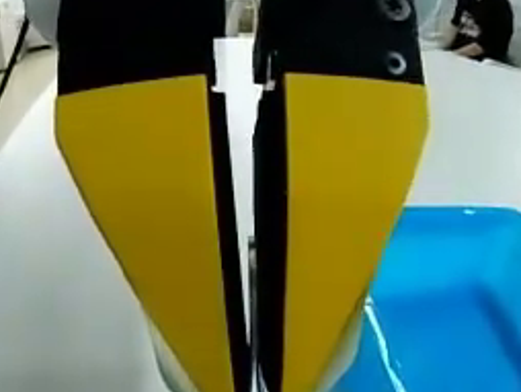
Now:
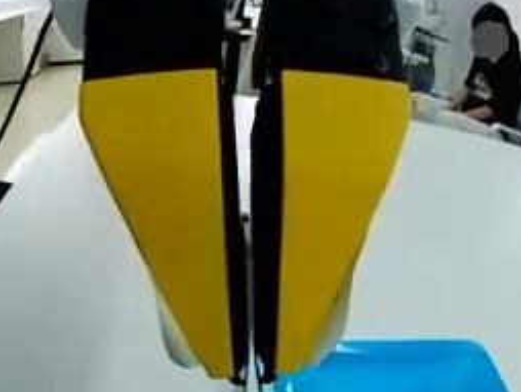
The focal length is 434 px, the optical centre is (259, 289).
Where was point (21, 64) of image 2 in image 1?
[2, 55]
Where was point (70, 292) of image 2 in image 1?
[84, 215]
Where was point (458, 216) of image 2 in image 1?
[468, 125]
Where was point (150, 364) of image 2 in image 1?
hidden
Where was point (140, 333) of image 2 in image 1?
hidden
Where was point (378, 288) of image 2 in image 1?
hidden
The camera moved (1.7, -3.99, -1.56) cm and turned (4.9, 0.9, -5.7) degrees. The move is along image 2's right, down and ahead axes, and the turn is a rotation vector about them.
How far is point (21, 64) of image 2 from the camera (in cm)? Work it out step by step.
Match in image 1: (2, 55)
Lens distortion: too large to triangulate
Estimated depth ≈ 315.6 cm
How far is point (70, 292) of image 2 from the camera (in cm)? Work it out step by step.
Match in image 1: (84, 215)
Lens distortion: too large to triangulate
Estimated depth ≈ 28.5 cm
